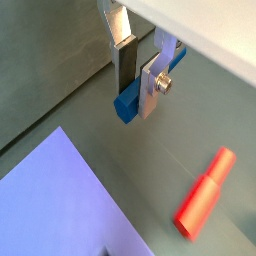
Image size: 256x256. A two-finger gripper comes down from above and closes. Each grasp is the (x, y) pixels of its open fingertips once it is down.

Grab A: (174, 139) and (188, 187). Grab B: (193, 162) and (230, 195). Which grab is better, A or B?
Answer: B

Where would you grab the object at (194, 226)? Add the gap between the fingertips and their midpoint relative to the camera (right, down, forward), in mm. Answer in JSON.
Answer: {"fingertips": [[188, 172], [222, 208]], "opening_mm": 46, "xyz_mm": [96, 55, 188]}

